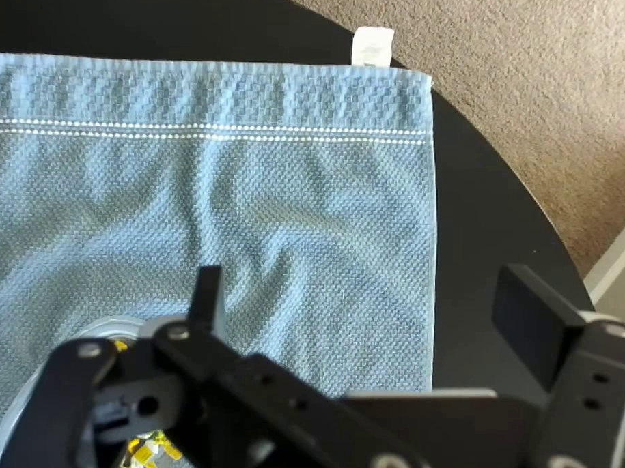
- Depth estimate for the towel near (117, 191), please. I need it in millimetres. Roughly is fine. Leave out the unit.
= 411
- In this picture, how far from the camera is pixel (379, 63) in millimetres? Roughly is fine. Leave out the unit.
= 441
- What depth does the camera see pixel (40, 413) at in millimetres? Roughly is fine. Leave out the unit.
= 85
- Could you estimate how much farther pixel (108, 257) is from the camera than pixel (155, 356) in millimetres? Roughly is fine. Leave out the unit.
= 301
- distance camera pixel (64, 391)
I need it in millimetres. Roughly is fine. Leave out the unit.
= 90
